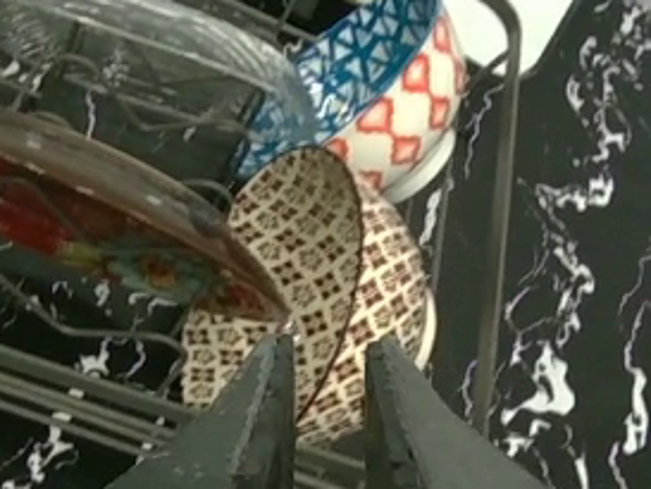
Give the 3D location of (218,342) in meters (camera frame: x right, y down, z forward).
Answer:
(-0.042, 0.038, 0.367)

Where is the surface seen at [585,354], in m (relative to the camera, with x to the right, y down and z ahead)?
(0.140, 0.059, 0.501)

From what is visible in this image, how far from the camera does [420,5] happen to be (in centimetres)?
39.8

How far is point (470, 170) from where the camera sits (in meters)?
0.535

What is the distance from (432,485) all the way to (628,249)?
50.0 centimetres

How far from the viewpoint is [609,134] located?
1.982 feet

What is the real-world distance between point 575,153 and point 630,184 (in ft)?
0.138

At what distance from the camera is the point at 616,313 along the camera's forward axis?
52.6 centimetres

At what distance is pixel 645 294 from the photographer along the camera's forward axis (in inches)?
21.41

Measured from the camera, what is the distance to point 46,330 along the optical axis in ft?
1.266

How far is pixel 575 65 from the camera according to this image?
62.7 centimetres

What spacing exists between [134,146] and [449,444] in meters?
0.372

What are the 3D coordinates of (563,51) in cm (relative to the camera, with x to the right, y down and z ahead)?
(16.2, -13.1, 63.0)

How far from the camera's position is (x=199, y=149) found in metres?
0.463

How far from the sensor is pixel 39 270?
39.7 centimetres
